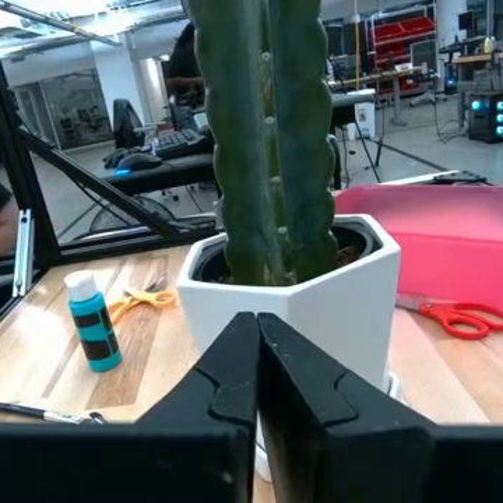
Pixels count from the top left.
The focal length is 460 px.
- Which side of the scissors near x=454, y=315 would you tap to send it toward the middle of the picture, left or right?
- Right.
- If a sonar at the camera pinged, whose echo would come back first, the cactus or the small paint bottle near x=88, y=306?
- The cactus.
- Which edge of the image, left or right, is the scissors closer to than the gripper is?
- Right.
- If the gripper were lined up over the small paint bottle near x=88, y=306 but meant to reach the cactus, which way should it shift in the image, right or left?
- Right.
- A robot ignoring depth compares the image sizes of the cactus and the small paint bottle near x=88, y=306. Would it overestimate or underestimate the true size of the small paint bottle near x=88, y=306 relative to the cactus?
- Underestimate.
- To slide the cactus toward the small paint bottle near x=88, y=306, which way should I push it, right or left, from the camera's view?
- Left.
